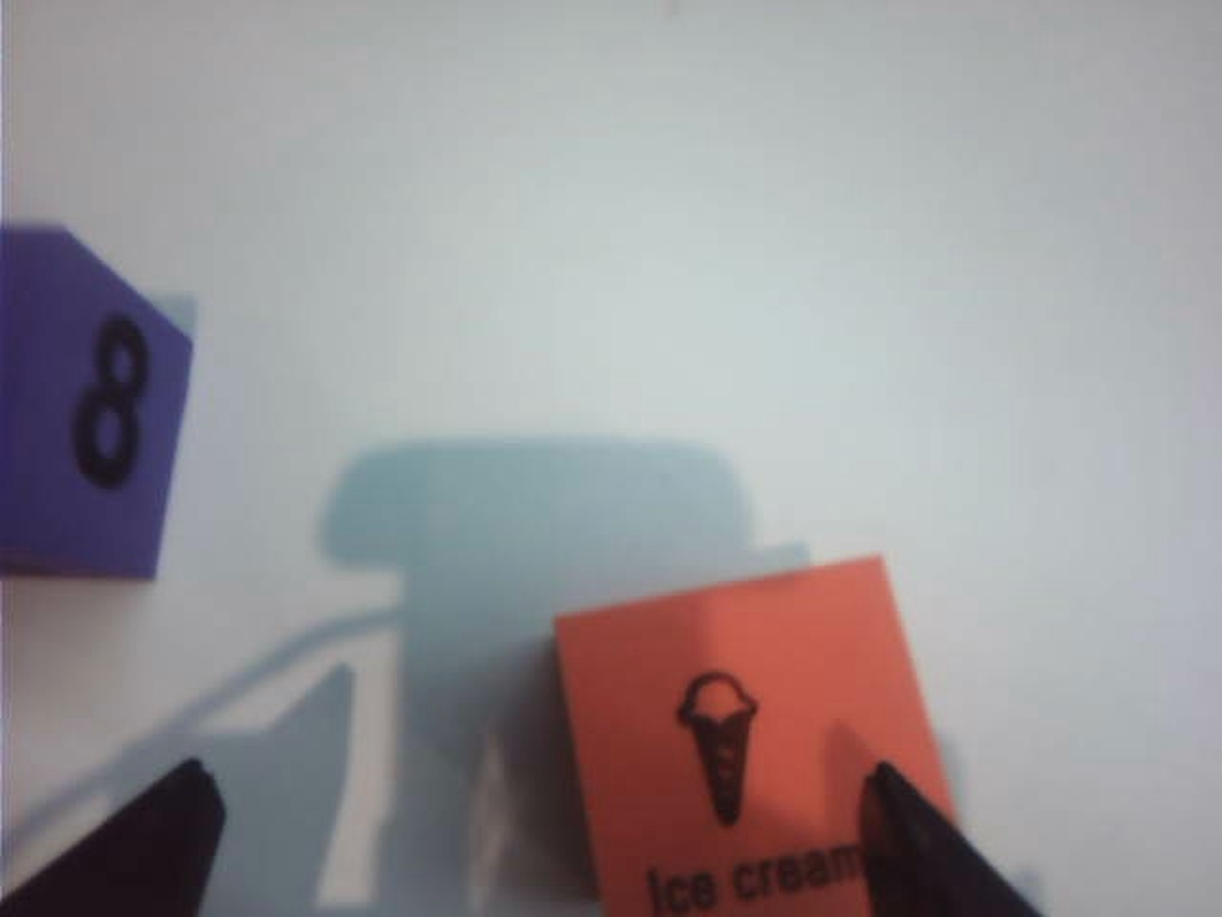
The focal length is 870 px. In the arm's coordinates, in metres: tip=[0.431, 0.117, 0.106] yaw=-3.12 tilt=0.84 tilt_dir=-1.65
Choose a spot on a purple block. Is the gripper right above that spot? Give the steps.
Purple block: at (96, 363)
Going straight down, the gripper lands at: (536, 756)
Error right in the picture ≈ -0.077 m
Error up in the picture ≈ 0.064 m
Picture right, in the arm's axes = (cos(yaw), sin(yaw)) = (cos(-3.12), sin(-3.12)) = (-1.000, -0.022)
Picture up, in the arm's axes = (-sin(yaw), cos(yaw)) = (0.022, -1.000)
Move = error right · picture right + error up · picture up = -0.077 · (-1.000, -0.022) + 0.064 · (0.022, -1.000) = (0.078, -0.062) m
New position = tip + move = (0.431, 0.117) + (0.078, -0.062) = (0.509, 0.055) m
Length of the move = √(0.078² + (-0.062)²) = 0.100 m
Lined up (within 0.02 m)? 0.100 ≥ 0.02, so no
